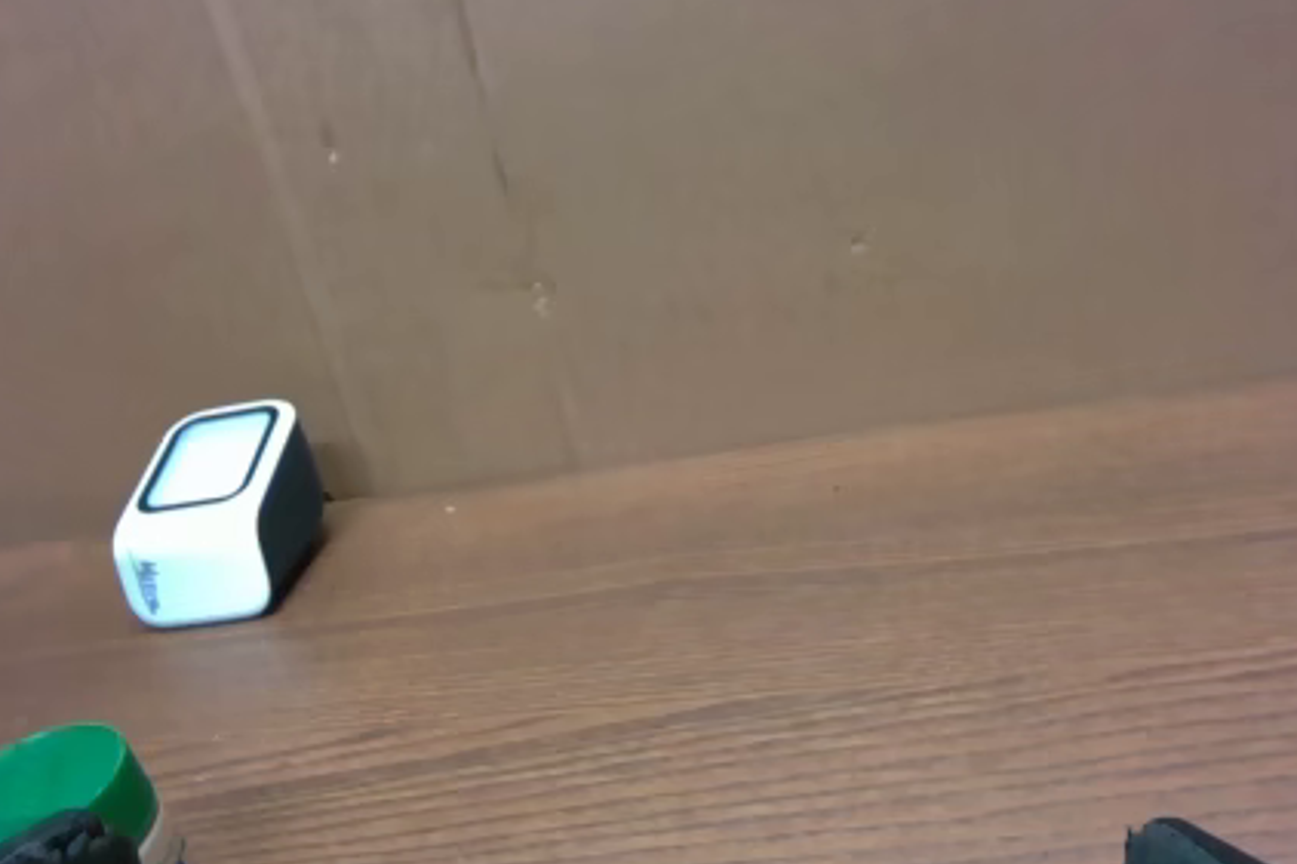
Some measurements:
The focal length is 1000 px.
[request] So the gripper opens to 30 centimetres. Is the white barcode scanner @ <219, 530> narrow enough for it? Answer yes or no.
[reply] yes
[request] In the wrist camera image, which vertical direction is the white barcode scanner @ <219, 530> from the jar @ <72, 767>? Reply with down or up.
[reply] up
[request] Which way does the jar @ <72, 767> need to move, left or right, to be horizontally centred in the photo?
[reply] right
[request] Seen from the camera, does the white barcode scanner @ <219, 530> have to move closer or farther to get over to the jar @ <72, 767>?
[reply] closer
